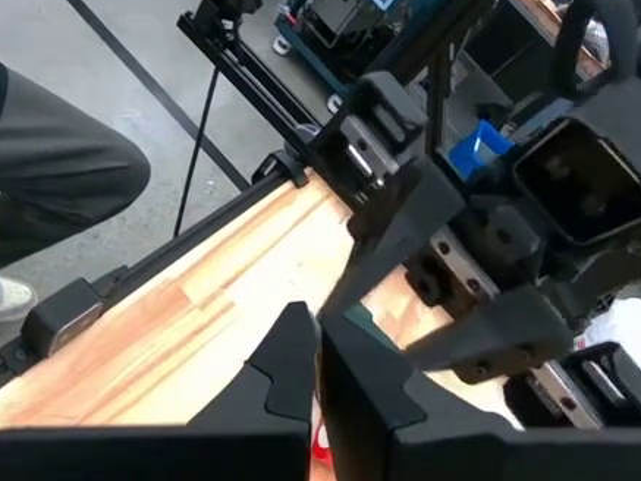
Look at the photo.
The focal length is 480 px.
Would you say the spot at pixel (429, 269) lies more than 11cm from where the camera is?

yes

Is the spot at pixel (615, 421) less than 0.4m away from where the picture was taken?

yes

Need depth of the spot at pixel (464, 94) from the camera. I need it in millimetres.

Estimated at 2966mm.

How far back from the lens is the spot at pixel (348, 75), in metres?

About 2.51m from the camera.

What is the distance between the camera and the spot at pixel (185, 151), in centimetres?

I'd estimate 174cm.

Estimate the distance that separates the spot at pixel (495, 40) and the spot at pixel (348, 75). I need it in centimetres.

Straight line: 131cm.

